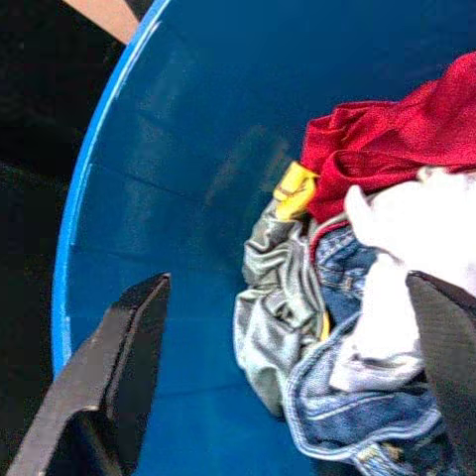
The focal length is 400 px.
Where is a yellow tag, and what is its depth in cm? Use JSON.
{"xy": [296, 190], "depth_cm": 29.3}
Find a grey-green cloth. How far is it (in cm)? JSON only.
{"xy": [278, 324], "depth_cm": 28.0}
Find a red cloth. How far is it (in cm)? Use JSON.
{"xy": [462, 121], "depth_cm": 21.0}
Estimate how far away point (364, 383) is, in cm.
19.9
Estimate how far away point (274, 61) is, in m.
0.245
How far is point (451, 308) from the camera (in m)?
0.091
